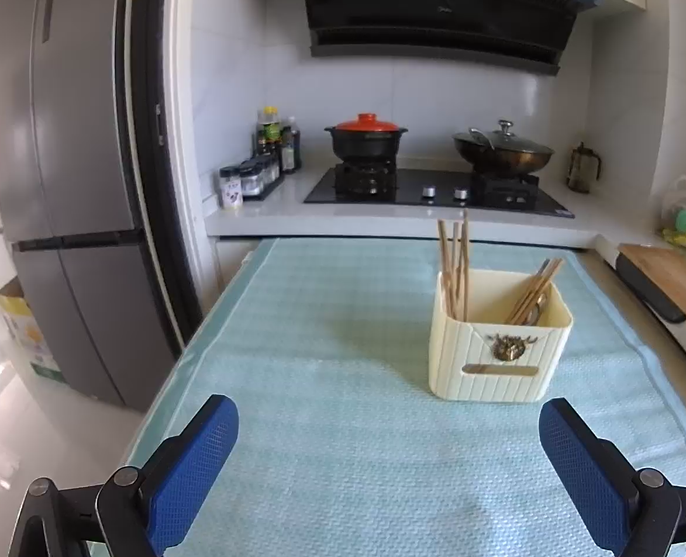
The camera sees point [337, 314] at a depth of 603 millimetres.
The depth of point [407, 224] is 831 millimetres.
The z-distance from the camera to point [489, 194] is 980 millimetres.
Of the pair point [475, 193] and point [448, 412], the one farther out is point [475, 193].
